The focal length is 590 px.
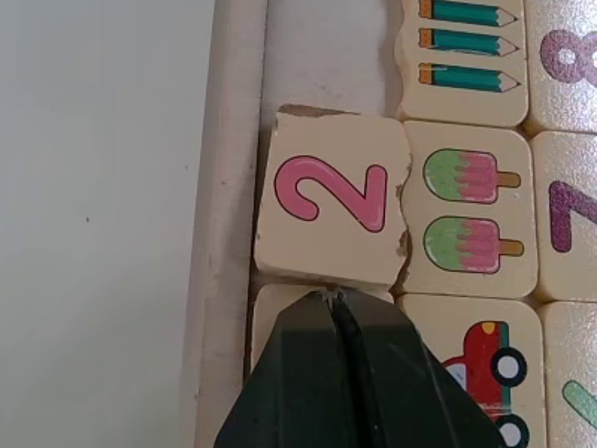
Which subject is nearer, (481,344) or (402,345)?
(402,345)

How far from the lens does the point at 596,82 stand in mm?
128

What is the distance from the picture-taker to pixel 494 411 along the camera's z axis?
0.350ft

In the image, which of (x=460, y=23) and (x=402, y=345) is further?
(x=460, y=23)

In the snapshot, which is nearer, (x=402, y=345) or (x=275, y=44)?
(x=402, y=345)

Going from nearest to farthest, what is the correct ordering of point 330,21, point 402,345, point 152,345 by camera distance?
point 402,345, point 152,345, point 330,21

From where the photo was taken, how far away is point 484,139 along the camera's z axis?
0.12 metres

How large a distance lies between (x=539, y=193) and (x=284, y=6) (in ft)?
0.21

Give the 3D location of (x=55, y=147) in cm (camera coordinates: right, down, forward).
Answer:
(-4.7, -1.5, 11.4)

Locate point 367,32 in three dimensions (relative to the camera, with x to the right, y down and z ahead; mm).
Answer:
(15, -41, 127)

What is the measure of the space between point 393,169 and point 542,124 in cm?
3.5

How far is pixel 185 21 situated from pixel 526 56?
0.238 feet

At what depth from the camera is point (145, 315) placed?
0.11 m

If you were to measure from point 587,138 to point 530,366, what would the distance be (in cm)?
5.0

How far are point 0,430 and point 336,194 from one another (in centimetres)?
7.3

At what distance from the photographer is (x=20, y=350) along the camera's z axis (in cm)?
10.3

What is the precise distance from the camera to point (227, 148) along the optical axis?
0.383 ft

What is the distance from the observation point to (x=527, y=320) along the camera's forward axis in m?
0.11

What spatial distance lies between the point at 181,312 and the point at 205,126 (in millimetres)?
38

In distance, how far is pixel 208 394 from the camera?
103 millimetres

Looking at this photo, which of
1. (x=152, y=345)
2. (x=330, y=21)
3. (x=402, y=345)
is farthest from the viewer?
(x=330, y=21)

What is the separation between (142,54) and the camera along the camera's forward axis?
0.12 m

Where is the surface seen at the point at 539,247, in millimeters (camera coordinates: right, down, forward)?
(47, 5, 116)
